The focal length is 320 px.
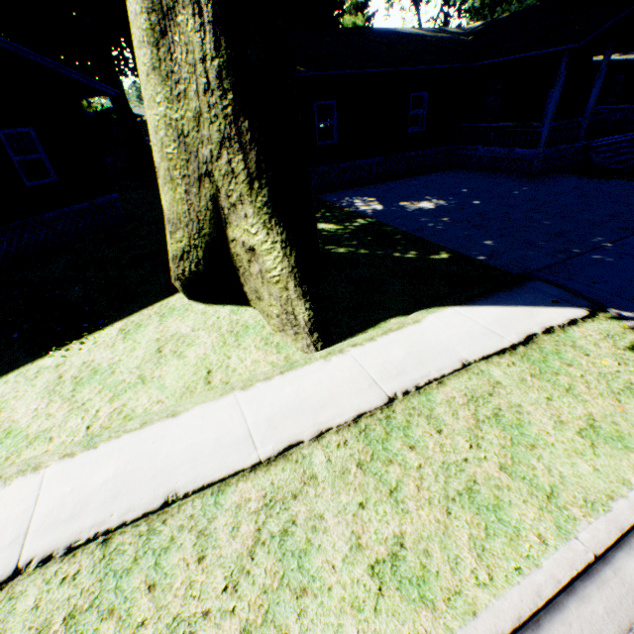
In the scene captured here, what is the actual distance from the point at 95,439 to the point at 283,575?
9.35 feet

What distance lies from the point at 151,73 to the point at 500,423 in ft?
23.5

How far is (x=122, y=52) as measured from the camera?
26.0 m

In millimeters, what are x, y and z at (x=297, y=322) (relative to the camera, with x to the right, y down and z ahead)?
(-315, 89, 5176)

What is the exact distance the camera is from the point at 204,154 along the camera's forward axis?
5277 mm

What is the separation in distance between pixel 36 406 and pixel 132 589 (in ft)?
11.1

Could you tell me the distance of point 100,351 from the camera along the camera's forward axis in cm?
565

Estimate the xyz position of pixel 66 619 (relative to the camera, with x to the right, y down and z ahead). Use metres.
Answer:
(-1.96, 2.37, 2.48)

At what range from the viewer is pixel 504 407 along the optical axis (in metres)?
3.81

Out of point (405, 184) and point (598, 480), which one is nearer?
point (598, 480)

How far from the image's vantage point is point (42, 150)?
1049cm

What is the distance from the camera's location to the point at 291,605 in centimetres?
244

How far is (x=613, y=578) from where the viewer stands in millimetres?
2514

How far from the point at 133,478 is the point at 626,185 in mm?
17078

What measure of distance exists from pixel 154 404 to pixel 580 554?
486 cm

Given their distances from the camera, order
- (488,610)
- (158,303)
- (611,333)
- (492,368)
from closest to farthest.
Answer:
(488,610)
(492,368)
(611,333)
(158,303)

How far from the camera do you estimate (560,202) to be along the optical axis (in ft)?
35.0

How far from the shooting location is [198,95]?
16.1 ft

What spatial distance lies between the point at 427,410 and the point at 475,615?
1878mm

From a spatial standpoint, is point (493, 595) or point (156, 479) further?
point (156, 479)

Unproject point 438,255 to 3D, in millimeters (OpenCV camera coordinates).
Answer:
(3030, -1546, 7914)

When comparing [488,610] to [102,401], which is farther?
[102,401]

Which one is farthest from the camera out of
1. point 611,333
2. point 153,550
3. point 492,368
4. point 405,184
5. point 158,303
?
point 405,184
